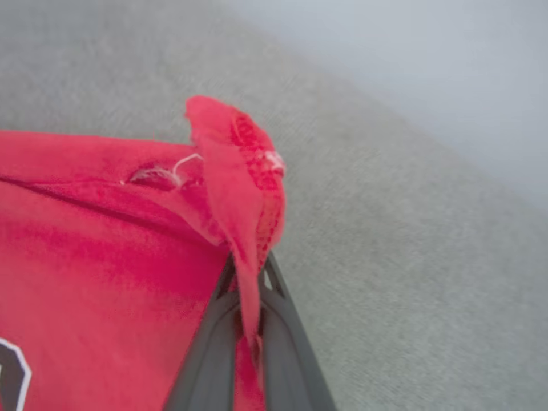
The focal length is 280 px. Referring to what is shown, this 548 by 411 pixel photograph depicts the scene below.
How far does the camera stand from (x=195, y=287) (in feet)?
0.624

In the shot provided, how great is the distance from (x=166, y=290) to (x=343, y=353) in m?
0.127

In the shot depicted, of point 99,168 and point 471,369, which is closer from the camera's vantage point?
point 471,369

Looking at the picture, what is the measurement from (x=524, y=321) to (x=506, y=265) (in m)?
0.039

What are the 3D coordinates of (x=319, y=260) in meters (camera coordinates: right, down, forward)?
(0.032, 0.038, 0.197)

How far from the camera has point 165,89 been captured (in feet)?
0.780

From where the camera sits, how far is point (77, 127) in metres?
0.221

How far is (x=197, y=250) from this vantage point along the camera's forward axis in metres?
0.201

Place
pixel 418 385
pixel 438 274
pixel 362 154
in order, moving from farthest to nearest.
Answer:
1. pixel 362 154
2. pixel 438 274
3. pixel 418 385

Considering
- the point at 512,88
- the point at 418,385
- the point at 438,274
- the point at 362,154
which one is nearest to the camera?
the point at 418,385

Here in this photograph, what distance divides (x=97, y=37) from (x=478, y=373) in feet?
1.327

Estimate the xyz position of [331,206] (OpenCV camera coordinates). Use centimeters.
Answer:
(4.2, 0.1, 21.1)

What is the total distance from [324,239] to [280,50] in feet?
0.585

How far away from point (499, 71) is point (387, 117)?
162 mm

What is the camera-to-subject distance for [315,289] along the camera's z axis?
191mm

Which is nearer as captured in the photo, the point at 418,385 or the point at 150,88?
the point at 418,385

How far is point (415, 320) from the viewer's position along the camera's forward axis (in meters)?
0.190

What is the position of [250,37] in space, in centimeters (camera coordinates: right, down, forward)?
(-2.2, -15.4, 26.8)

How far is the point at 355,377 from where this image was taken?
176 mm

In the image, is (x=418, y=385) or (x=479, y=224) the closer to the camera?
(x=418, y=385)

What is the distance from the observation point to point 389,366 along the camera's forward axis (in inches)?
7.07

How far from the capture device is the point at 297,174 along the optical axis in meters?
0.219

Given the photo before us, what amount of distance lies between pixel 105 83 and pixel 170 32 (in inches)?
3.06
